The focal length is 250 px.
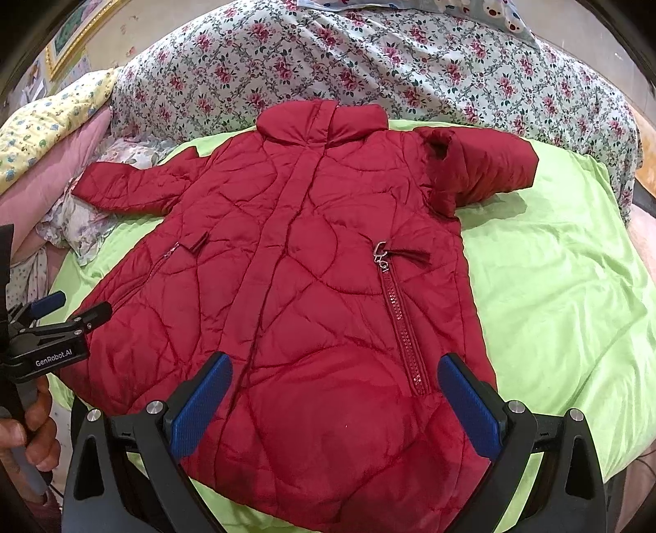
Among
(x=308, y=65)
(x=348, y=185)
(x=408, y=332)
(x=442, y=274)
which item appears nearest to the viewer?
(x=408, y=332)

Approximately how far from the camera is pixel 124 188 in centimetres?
42.6

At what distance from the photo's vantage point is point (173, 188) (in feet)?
1.289

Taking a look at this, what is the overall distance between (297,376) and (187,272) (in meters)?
0.203

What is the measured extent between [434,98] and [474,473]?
24.64 inches

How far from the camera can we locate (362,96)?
45.2cm

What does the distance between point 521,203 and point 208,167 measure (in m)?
0.559

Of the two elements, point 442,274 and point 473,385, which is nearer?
point 473,385

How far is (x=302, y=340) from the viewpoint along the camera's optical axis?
0.223 m

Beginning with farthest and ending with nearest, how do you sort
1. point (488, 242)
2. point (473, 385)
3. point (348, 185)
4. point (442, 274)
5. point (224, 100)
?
point (224, 100) → point (348, 185) → point (488, 242) → point (442, 274) → point (473, 385)

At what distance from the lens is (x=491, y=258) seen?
0.878ft

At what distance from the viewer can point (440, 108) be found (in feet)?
1.434

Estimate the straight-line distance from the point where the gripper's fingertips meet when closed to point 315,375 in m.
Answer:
0.072

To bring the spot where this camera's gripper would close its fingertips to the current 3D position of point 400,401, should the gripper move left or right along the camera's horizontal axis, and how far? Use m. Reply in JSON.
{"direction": "right", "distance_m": 0.048}

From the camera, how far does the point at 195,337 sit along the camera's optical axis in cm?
23.5

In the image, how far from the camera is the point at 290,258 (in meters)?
0.284

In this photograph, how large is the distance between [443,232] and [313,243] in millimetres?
152

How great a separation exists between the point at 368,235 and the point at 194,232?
0.245m

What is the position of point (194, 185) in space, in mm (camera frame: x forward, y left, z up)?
(385, 251, 173)

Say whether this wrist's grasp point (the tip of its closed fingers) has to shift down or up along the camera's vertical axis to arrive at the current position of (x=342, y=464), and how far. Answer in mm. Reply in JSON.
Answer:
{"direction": "down", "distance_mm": 82}

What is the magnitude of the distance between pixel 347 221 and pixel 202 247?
0.640 feet

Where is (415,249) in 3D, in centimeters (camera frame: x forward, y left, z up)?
(25.1, -8.6, 3.2)

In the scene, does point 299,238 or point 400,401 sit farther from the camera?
point 299,238

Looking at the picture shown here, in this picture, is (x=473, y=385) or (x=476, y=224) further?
(x=476, y=224)

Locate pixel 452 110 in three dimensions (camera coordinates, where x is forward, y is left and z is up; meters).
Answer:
(0.430, -0.274, 0.386)

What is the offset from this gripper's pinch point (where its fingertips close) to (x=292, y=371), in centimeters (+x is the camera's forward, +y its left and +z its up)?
(7.1, 3.5, -4.0)

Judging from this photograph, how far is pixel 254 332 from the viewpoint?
233 mm
